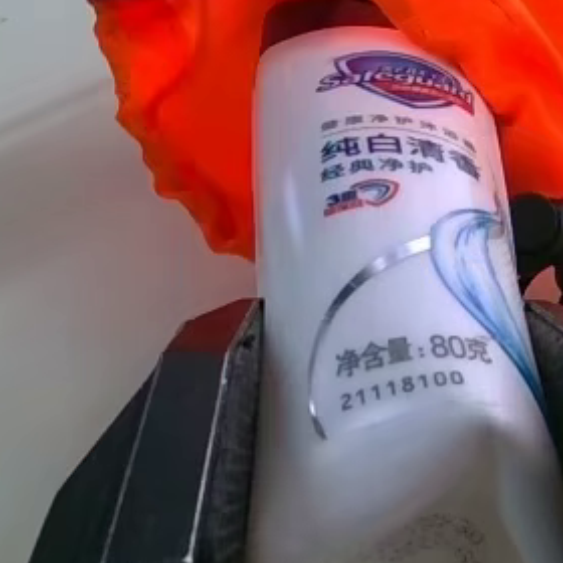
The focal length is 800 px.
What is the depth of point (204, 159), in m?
0.160
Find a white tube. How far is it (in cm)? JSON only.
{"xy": [411, 523], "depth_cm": 7.0}
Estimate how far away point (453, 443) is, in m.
0.069
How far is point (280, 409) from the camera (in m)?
0.079
